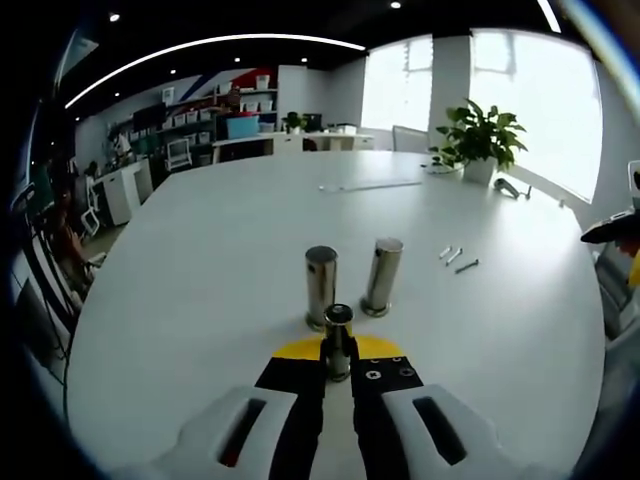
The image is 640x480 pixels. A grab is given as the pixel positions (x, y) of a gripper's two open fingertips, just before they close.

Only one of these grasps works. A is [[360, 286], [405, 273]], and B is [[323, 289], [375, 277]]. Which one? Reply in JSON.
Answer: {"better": "A", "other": "finger_hits_object"}

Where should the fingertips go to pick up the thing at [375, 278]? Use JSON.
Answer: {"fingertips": [[349, 259], [418, 298]]}

